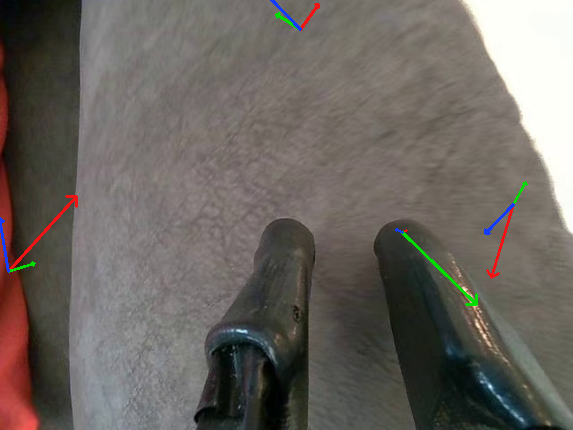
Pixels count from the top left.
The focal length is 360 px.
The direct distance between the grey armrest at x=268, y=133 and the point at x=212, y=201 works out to 3 cm.
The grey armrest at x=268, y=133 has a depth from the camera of 14 cm.
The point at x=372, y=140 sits 13 cm from the camera.
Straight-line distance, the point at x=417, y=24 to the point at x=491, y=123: 5 cm.
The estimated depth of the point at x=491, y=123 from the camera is 12 cm.
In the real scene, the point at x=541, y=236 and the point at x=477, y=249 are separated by 2 cm, point to point.
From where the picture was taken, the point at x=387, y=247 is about 9 cm away.
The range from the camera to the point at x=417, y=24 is 14 cm.
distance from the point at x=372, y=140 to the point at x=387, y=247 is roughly 5 cm
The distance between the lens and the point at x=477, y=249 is 11 cm.
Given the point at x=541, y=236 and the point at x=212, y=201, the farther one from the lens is the point at x=212, y=201.
